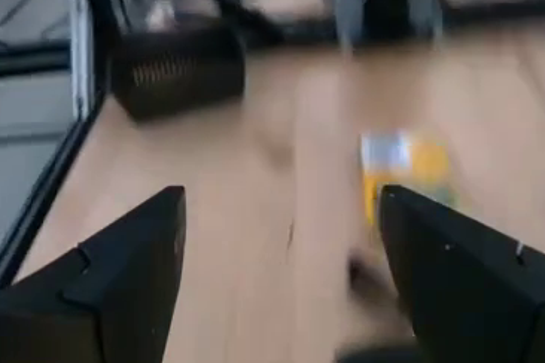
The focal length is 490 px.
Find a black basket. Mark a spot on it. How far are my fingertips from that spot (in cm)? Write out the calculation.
Where the fingertips would meet: at (290, 208), depth ≈ 10.9 cm
Black basket: at (194, 84), depth ≈ 51.8 cm
Ahead = object depth - fingertip depth = 51.8 - 10.9 = 40.9 cm
Right of the fingertips ≈ -6.3 cm
Down from the fingertips ≈ -6.3 cm
Total distance = sqrt(ahead^2 + right^2 + down^2) = sqrt(40.9^2 + (-6.3)^2 + (-6.3)^2) = 41.9 cm
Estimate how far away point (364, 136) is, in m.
0.468
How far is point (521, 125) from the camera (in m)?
0.443
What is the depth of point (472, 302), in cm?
7.2
